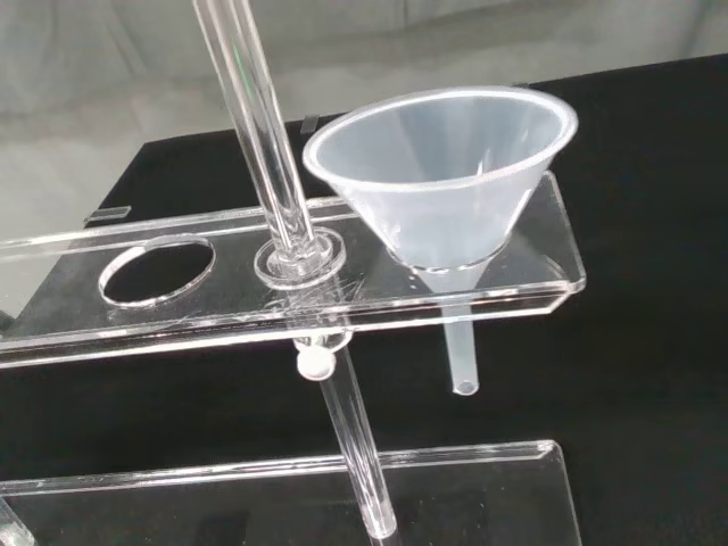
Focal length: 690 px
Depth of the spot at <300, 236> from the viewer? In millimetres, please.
roughly 260 millimetres
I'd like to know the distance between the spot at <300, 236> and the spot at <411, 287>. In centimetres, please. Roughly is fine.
roughly 5 centimetres
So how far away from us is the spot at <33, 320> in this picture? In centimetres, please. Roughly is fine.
roughly 26 centimetres
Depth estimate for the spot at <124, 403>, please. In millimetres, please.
roughly 490 millimetres
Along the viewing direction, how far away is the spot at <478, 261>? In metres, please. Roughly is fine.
roughly 0.24 metres
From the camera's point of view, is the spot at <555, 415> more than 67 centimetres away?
no
